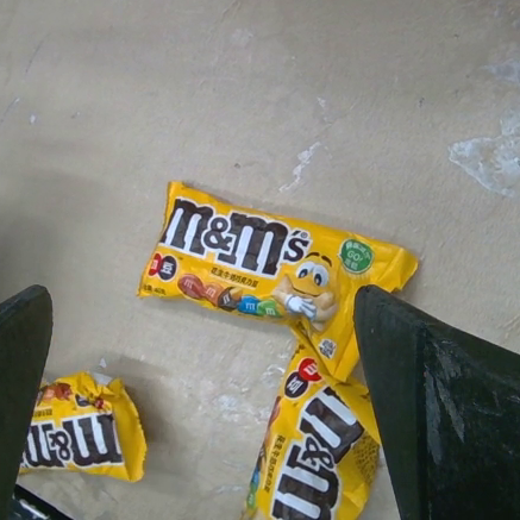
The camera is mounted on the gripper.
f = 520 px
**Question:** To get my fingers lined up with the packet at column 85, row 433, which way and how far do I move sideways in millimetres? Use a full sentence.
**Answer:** The side offset from the fingertips to the packet at column 85, row 433 works out to 62 mm left.

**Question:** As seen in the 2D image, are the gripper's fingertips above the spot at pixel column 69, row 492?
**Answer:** Yes.

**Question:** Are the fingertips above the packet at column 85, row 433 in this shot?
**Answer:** Yes.

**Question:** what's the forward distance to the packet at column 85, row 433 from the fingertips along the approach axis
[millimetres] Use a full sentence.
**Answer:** Moving straight along its axis, the tool tip reaches the level of the packet at column 85, row 433 after 8 mm.

